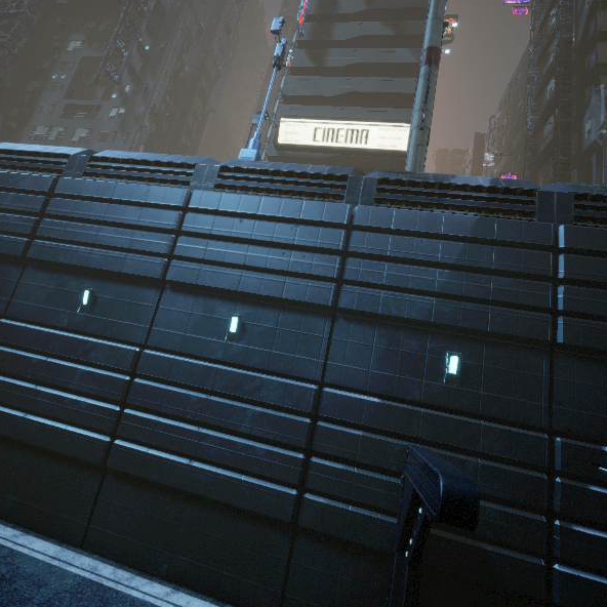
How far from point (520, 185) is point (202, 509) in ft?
46.2

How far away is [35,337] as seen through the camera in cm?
1126

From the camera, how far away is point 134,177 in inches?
521

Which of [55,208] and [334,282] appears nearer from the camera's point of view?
[334,282]

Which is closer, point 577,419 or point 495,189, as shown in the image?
point 577,419

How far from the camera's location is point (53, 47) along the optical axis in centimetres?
3791

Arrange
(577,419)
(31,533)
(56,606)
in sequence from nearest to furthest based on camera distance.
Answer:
(56,606), (577,419), (31,533)

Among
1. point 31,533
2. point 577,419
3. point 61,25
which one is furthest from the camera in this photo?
point 61,25

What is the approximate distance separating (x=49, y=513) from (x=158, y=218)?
32.7 feet

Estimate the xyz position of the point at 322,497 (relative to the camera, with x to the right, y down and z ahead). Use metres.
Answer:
(0.49, 5.20, 8.80)

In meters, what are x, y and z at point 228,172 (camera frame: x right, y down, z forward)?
(-2.92, -5.03, 12.55)

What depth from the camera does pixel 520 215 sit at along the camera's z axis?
10.7m

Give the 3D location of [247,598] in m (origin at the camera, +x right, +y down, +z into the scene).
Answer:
(-1.47, 7.68, 8.54)

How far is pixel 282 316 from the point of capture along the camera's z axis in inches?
411

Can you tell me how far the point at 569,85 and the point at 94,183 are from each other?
108 feet

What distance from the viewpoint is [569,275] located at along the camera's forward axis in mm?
9355

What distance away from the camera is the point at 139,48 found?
35.5 meters

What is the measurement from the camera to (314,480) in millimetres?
8865

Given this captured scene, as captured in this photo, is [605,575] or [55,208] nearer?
[605,575]

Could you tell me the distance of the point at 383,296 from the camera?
9926 mm

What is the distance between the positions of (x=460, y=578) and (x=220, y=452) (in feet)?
22.2

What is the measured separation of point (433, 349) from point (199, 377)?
23.1 feet

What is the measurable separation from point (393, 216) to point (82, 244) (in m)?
11.3
